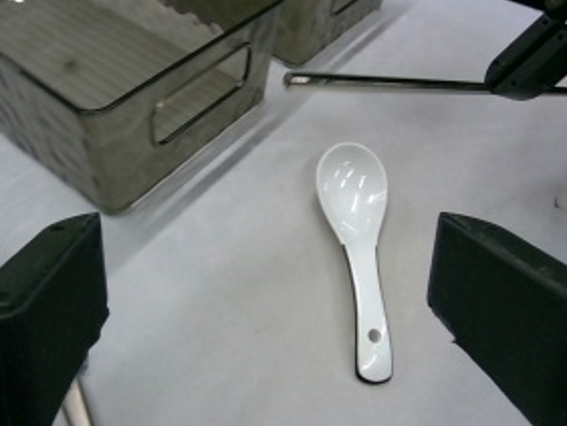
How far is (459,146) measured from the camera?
32.1cm

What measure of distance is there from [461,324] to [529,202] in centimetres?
23.8

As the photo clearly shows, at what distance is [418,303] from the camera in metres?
0.237

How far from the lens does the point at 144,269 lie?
22.1cm

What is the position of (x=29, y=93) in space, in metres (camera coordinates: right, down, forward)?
(-0.122, -0.057, 0.197)

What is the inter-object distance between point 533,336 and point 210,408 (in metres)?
0.147

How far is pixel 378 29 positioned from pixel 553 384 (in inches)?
15.04

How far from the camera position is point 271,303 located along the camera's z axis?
0.730 feet

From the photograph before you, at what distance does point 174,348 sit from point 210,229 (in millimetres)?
70

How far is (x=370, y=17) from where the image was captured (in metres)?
0.412

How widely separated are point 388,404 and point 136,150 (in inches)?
6.68

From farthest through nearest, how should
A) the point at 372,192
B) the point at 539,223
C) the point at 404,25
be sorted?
the point at 404,25, the point at 539,223, the point at 372,192

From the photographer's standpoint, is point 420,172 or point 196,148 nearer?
point 196,148

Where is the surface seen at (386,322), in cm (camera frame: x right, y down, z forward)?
(4.9, 5.3, 21.9)

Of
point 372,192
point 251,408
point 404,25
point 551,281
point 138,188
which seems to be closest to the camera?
point 551,281

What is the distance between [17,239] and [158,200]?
78 mm

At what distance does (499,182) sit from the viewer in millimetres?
304

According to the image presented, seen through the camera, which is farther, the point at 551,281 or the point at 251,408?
the point at 251,408

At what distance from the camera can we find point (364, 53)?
1.227ft

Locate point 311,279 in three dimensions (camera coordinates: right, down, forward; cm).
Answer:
(1.4, 3.5, 23.5)

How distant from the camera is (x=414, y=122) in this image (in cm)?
33.0

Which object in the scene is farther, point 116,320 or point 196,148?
point 196,148

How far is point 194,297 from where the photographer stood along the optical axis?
0.217m
